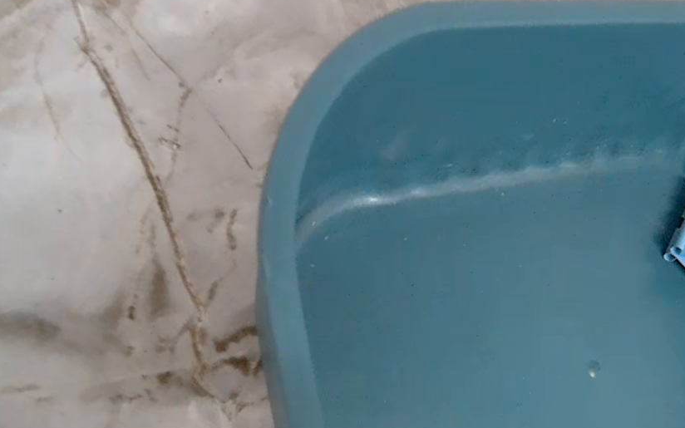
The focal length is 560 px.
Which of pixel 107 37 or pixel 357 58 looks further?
pixel 107 37

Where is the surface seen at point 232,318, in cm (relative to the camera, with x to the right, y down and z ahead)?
(-3.0, 2.7, 15.0)

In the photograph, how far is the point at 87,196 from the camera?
147 mm

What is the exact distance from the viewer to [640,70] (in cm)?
15.5

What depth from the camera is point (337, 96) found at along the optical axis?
0.104 m

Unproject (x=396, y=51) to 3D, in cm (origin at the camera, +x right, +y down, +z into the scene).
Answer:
(1.0, -2.7, 11.2)

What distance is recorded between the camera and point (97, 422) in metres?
0.132

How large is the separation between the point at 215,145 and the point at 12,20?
5.4 cm

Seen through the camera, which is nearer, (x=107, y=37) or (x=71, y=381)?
(x=71, y=381)

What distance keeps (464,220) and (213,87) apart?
0.273ft

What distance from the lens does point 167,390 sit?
139 mm

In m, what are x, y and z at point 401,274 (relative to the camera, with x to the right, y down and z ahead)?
(0.018, 0.018, 0.167)

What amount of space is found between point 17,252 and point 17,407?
0.113 ft

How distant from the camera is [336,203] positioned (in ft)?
0.541

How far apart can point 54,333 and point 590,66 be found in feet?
0.470

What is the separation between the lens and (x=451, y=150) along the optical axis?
16.5 cm

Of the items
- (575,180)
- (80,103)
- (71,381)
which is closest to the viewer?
(71,381)

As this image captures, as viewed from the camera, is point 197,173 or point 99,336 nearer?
point 99,336

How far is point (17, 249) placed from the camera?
0.451 ft

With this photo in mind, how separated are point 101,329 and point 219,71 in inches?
2.94

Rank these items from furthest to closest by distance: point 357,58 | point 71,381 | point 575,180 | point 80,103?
1. point 575,180
2. point 80,103
3. point 71,381
4. point 357,58

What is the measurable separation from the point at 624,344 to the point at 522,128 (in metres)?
0.084

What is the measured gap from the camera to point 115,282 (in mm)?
143
